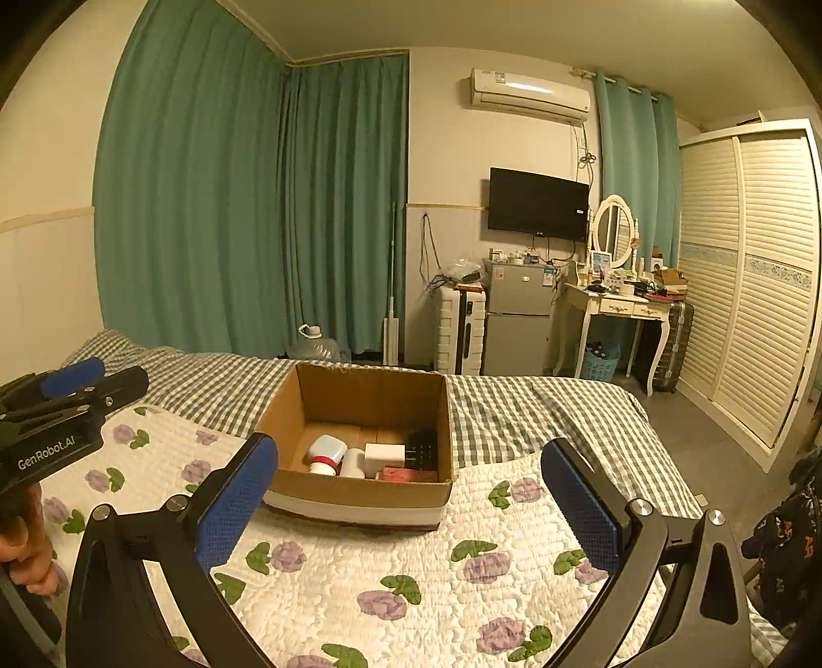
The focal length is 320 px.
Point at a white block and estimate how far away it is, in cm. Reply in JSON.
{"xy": [384, 453], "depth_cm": 37.4}
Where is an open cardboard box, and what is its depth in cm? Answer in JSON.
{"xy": [355, 488], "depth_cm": 28.1}
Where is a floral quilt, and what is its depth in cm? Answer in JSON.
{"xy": [411, 576], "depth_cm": 26.6}
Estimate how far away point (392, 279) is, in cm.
220.8
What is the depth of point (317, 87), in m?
1.721
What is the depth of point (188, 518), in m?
0.054
